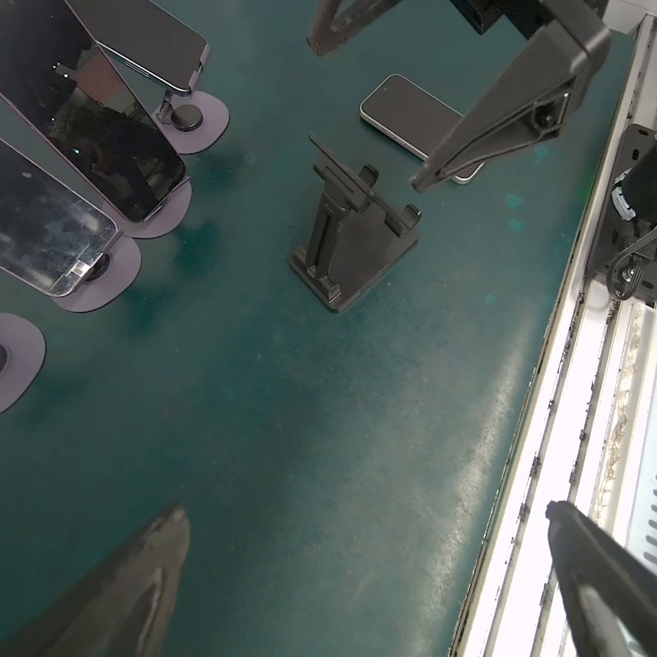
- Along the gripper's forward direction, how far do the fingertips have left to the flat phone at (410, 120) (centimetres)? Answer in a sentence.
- The forward distance from the fingertips along the tool axis to the flat phone at (410, 120) is 39.5 cm.
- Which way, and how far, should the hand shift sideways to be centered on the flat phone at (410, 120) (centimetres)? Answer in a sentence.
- I need to move sideways to line up with the flat phone at (410, 120), and the move is 5.6 cm right.
